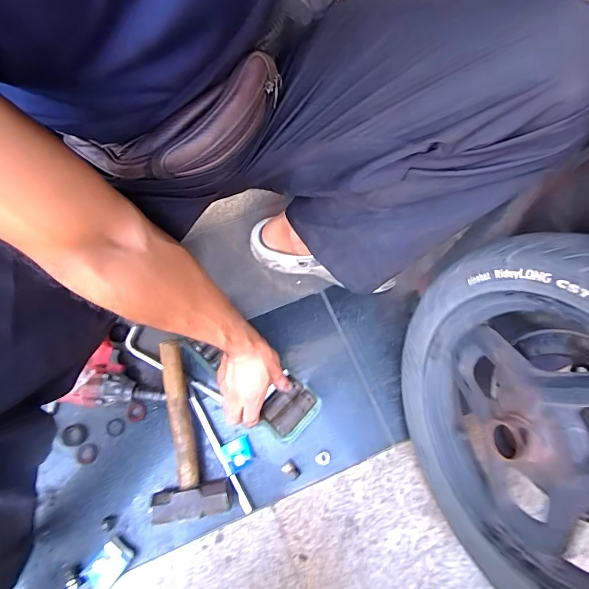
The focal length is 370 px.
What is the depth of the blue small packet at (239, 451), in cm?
59.1
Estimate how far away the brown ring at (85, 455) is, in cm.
61.0
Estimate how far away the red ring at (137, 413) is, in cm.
62.2
